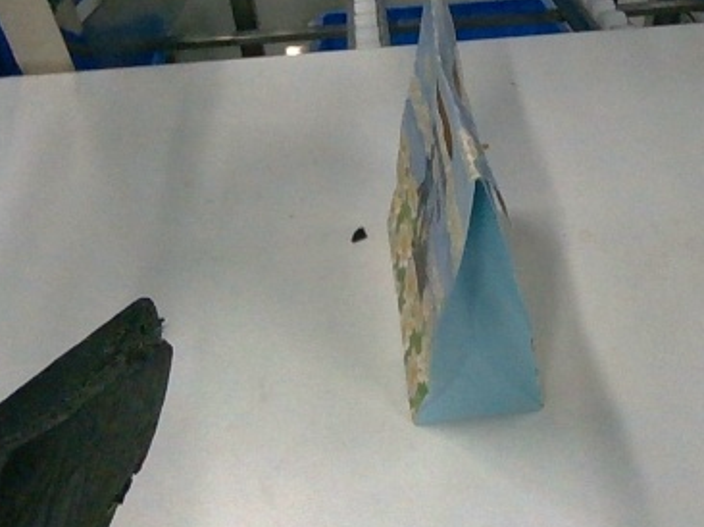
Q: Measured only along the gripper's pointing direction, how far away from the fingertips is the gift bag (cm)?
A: About 14.9 centimetres
